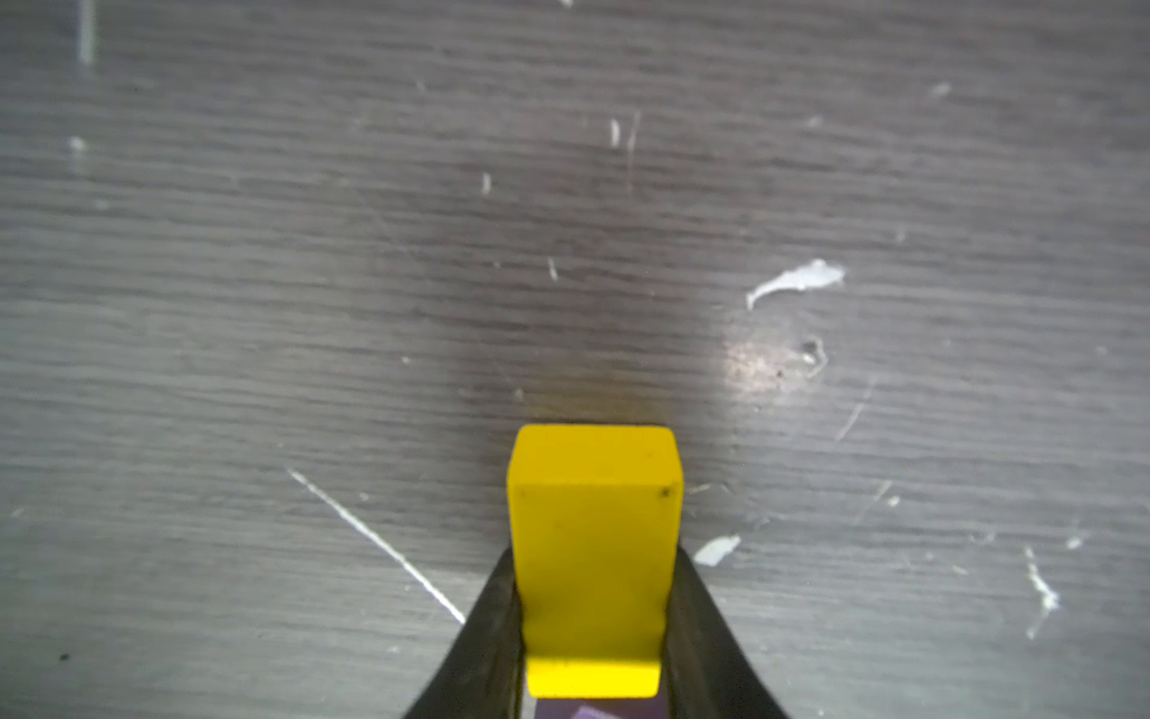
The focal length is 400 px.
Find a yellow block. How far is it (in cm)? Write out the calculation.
Pixel: (593, 480)
Edge pixels: (514, 561), (673, 561)
Apparent span = 673 - 514 = 159 px
True span ~ 2.9 cm
Distance from the camera = focal length * true span / apparent span = 400 * 2.9 / 159 = 7.3 cm
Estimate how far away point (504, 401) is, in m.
0.079
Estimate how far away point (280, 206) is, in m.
0.066
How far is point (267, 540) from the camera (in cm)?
9.6
